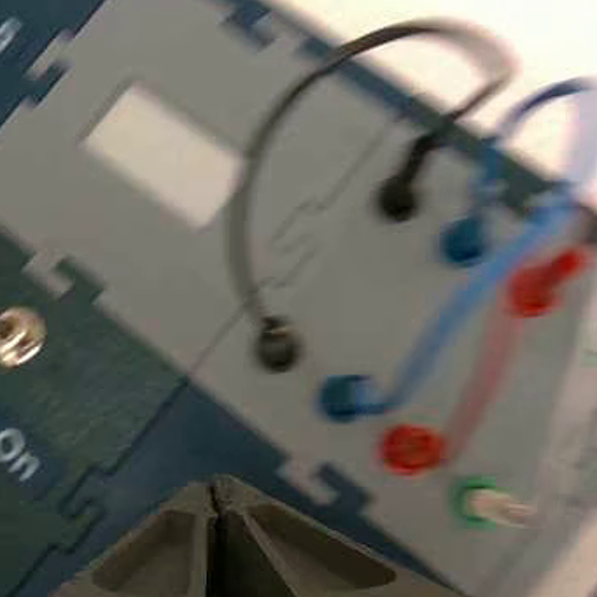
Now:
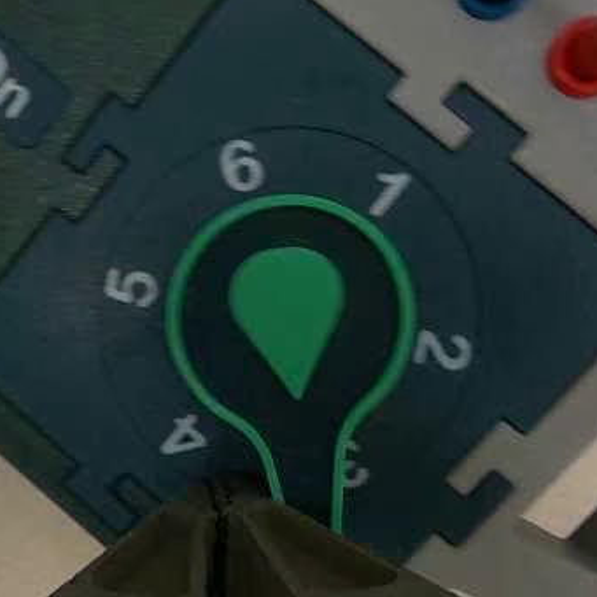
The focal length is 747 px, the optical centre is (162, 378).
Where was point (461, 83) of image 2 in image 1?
[325, 464]
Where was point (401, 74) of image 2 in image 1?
[284, 458]
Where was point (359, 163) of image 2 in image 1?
hidden
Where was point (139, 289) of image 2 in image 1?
out of view
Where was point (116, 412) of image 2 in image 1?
out of view
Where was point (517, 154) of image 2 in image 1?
[364, 511]
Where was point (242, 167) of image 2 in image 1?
hidden
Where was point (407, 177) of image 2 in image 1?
hidden
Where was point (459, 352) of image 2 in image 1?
out of view
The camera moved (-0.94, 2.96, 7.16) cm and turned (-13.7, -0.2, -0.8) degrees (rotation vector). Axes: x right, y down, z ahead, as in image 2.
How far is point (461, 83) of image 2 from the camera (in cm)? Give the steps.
Match in image 1: (325, 464)
Lens distortion: small
Corrected for the turn = (325, 464) rotated by (13.7, 0.2, 0.8) degrees = (328, 287)
Parallax in y = 287 - 83 = 204 px
Pixels from centre = 287 - 378 = -91 px
Depth = (focal length * move down - pixels from centre * move ahead) / parallax = (747 * 2.96 - (-91) * 7.16) / 204 = (2211.12 - (-651.56)) / 204 = 2862.68 / 204 = 14.0 cm
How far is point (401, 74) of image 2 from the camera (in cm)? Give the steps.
Match in image 1: (284, 458)
Lens distortion: small
Corrected for the turn = (284, 458) rotated by (13.7, 0.2, 0.8) degrees = (287, 280)
Parallax in y = 280 - 74 = 206 px
Pixels from centre = 280 - 378 = -98 px
Depth = (focal length * move down - pixels from centre * move ahead) / parallax = (747 * 2.96 - (-98) * 7.16) / 206 = (2211.12 - (-701.68)) / 206 = 2912.8 / 206 = 14.1 cm
